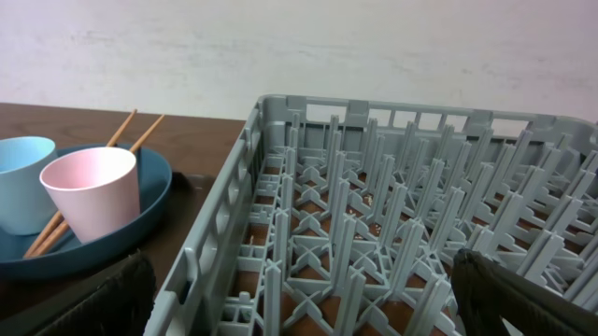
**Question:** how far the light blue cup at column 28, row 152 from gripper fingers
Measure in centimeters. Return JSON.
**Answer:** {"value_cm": 35.8}

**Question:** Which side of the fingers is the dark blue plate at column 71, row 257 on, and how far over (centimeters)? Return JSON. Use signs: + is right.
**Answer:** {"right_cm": -18.7}

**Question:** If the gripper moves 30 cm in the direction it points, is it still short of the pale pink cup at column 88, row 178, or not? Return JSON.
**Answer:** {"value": false}

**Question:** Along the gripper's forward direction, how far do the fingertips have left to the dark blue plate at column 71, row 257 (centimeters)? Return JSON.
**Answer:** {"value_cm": 12.2}

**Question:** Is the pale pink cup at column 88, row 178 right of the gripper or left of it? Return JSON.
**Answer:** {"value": "left"}

